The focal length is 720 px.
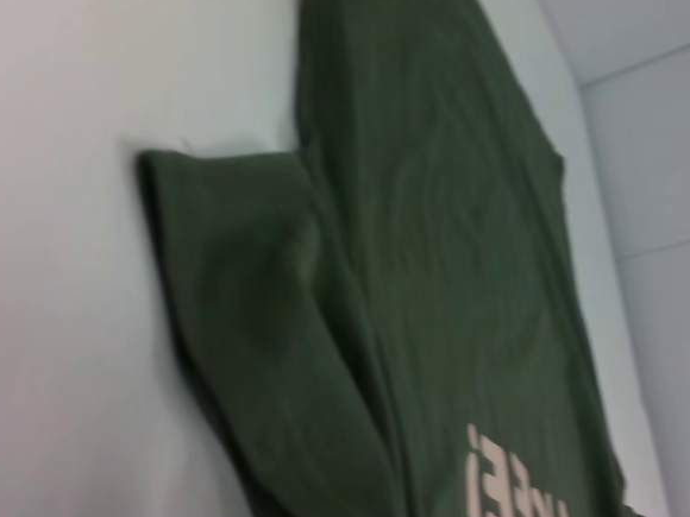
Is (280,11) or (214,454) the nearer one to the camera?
(214,454)

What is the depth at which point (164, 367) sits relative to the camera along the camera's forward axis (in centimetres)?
19.8

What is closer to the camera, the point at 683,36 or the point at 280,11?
the point at 280,11

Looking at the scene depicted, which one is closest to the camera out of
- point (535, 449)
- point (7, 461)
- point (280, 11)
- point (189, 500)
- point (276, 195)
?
point (7, 461)

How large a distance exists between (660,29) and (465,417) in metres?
0.98

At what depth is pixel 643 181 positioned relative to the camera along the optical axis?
3.639ft

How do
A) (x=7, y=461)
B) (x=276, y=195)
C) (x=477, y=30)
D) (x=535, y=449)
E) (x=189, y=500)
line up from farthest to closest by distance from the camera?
(x=477, y=30), (x=535, y=449), (x=276, y=195), (x=189, y=500), (x=7, y=461)

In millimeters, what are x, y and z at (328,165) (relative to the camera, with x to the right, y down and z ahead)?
(-7, -40, 310)

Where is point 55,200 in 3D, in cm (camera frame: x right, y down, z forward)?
(-7.2, -1.4, 18.1)

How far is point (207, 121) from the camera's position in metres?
0.25

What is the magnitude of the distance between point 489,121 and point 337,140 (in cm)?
32.0

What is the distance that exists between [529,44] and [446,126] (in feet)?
1.61

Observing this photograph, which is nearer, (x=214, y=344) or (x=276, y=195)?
(x=214, y=344)

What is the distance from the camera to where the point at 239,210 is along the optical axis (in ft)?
0.81

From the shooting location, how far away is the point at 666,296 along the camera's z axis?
1.01m

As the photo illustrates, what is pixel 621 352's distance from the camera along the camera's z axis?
2.892ft

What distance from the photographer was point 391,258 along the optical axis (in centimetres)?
34.6

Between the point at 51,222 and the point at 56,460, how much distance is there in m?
0.06

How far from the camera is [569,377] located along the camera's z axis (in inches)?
22.97

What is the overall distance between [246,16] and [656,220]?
92.1 cm

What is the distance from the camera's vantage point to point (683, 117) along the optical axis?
1117 millimetres

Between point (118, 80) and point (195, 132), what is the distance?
0.03 m

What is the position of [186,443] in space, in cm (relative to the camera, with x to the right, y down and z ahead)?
(-4.3, 5.0, 19.6)
